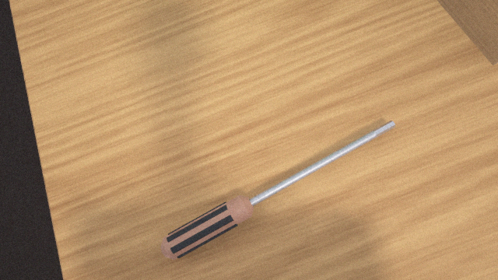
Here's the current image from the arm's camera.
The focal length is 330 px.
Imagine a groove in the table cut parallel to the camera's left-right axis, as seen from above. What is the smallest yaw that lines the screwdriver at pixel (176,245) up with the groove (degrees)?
28°

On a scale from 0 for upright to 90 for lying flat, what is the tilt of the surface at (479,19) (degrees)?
0°

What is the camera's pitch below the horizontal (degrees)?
76°

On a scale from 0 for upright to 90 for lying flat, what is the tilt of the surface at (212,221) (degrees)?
82°

